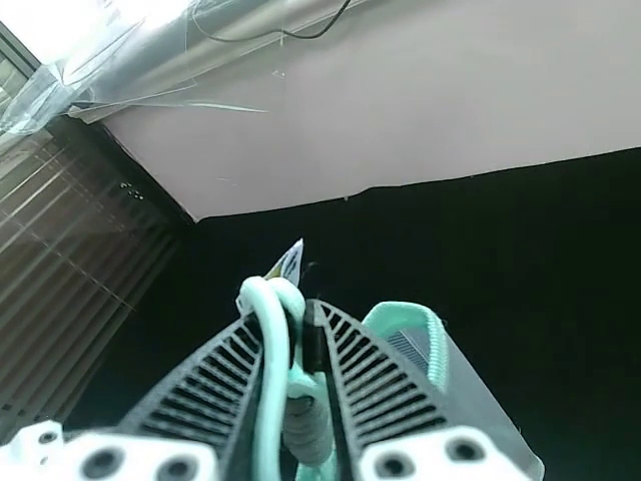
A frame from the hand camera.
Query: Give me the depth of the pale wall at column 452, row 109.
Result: The camera sees the pale wall at column 452, row 109 at a depth of 48.9 centimetres.
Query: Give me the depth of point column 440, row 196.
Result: The camera sees point column 440, row 196 at a depth of 57.0 centimetres.
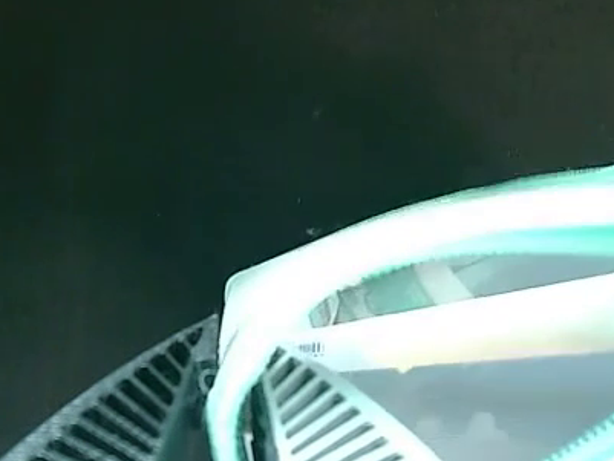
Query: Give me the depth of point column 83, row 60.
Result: The camera sees point column 83, row 60 at a depth of 27.8 centimetres.
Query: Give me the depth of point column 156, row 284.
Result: The camera sees point column 156, row 284 at a depth of 27.0 centimetres.
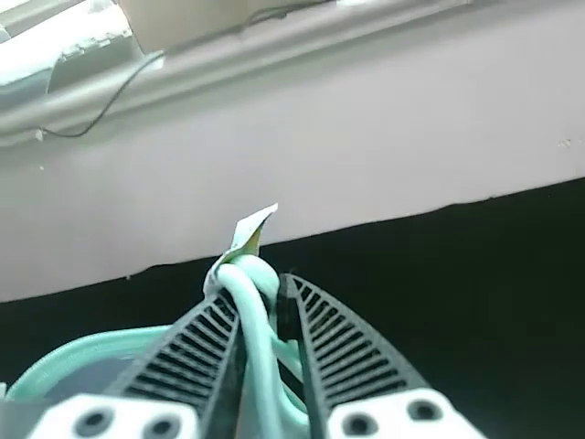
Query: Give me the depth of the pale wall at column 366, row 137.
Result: The camera sees the pale wall at column 366, row 137 at a depth of 44.4 centimetres.
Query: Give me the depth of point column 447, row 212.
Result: The camera sees point column 447, row 212 at a depth of 52.7 centimetres.
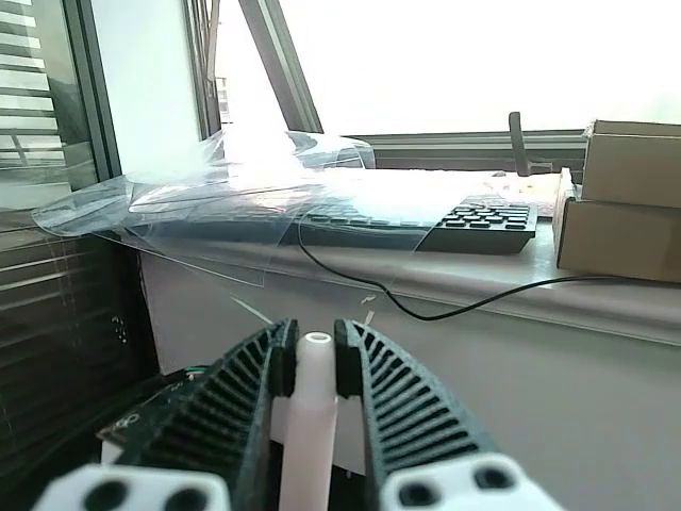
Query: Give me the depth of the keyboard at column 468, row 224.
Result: The camera sees the keyboard at column 468, row 224 at a depth of 41.2 centimetres.
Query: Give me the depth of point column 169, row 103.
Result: The camera sees point column 169, row 103 at a depth of 68.0 centimetres.
